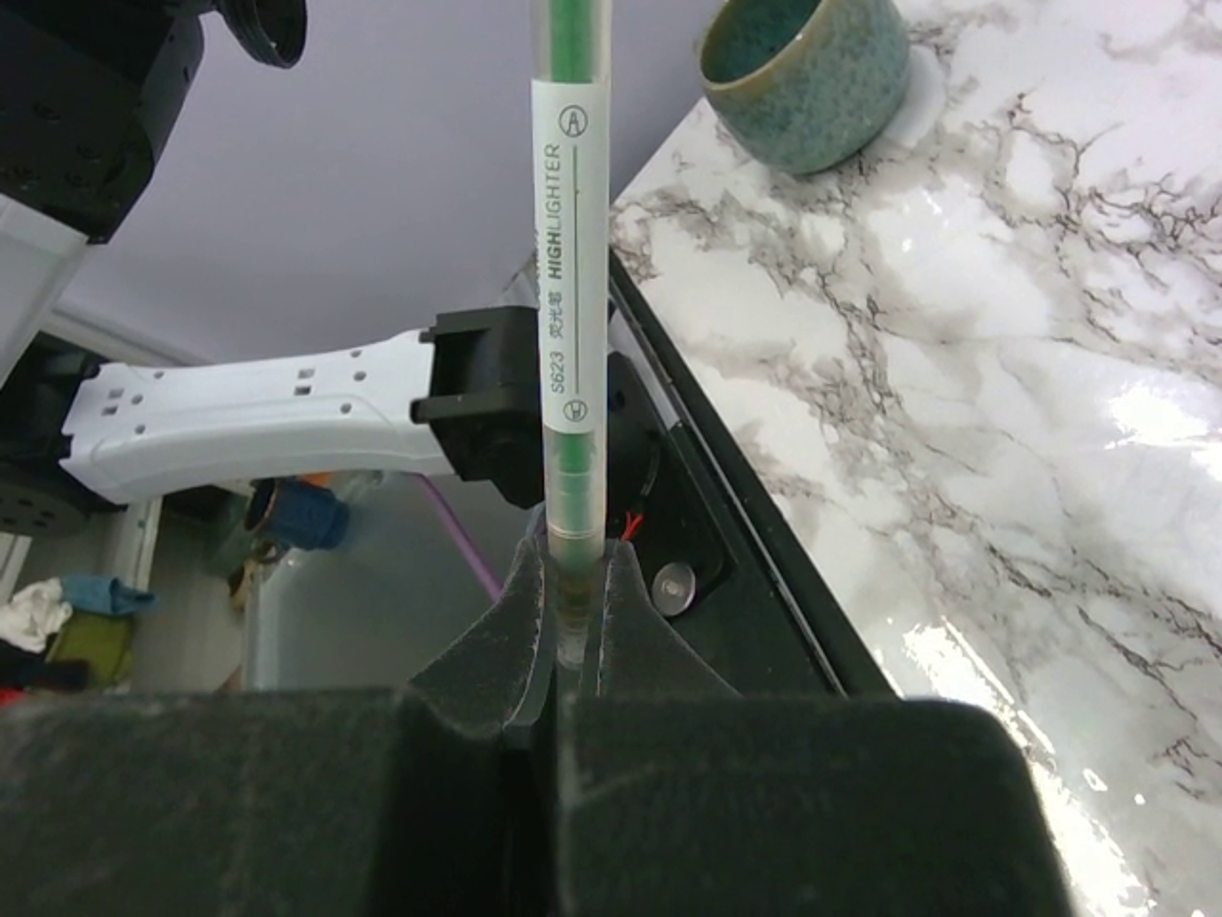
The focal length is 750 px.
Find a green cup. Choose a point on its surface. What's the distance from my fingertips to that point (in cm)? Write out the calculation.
Where the fingertips would meet: at (585, 562), depth ≈ 14.9 cm
Green cup: at (804, 75), depth ≈ 37.9 cm
Ahead = object depth − fingertip depth = 37.9 − 14.9 = 23.0 cm
Right of the fingertips ≈ 10.2 cm
Down from the fingertips ≈ -21.7 cm
Straight-line distance = √(ahead² + right² + down²) = √(23.0² + 10.2² + (-21.7)²) = 33.2 cm
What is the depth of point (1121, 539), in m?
0.269
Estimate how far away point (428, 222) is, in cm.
62.3
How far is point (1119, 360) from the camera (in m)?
0.291
